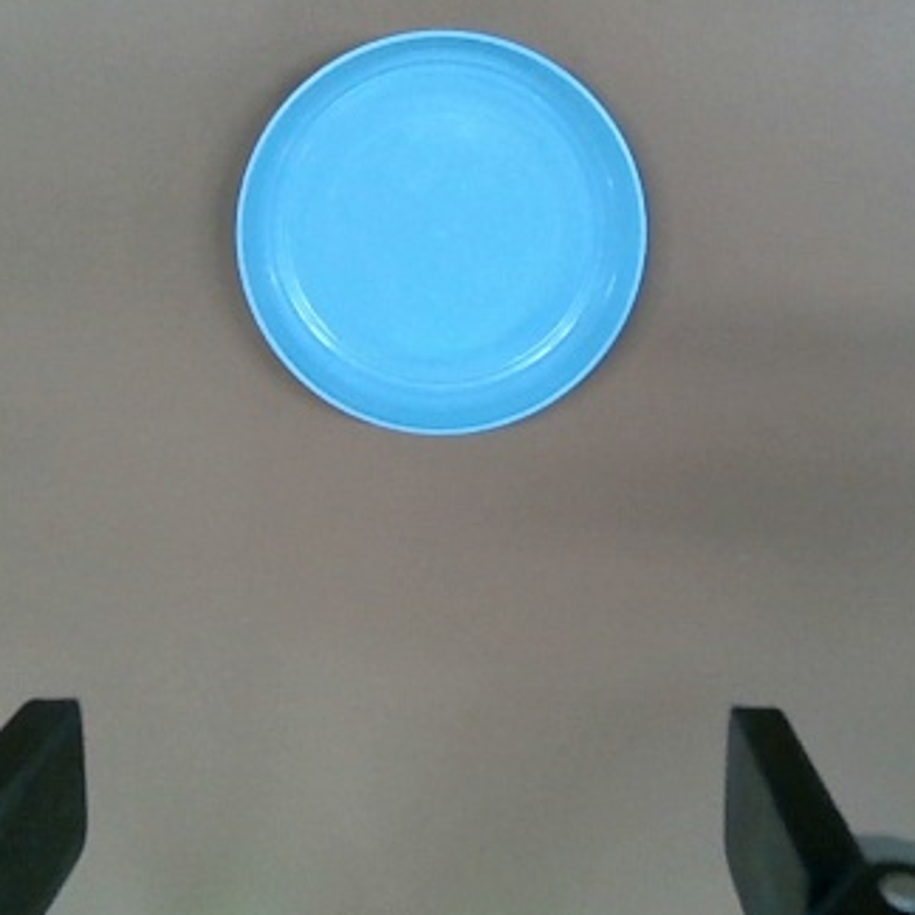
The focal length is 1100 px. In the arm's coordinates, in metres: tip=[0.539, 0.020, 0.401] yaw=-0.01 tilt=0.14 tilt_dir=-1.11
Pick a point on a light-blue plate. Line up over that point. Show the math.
Light-blue plate: pixel (439, 218)
Where the gripper would land: (406, 263)
Error right in the image ≈ 0.017 m
Error up in the image ≈ 0.021 m
Image right, in the arm's axes = (cos(yaw), sin(yaw)) = (cos(-0.01), sin(-0.01)) = (1.000, -0.010)
Image up, in the arm's axes = (-sin(yaw), cos(yaw)) = (0.010, 1.000)
Move = error right × image right + error up × image up = 0.017 × (1.000, -0.010) + 0.021 × (0.010, 1.000) = (0.017, 0.021) m
New position = tip + move = (0.539, 0.020) + (0.017, 0.021) = (0.556, 0.041) m
Length of the move = √(0.017² + 0.021²) = 0.027 m
Lined up already (within 0.02 m)? 0.027 ≥ 0.02, so no
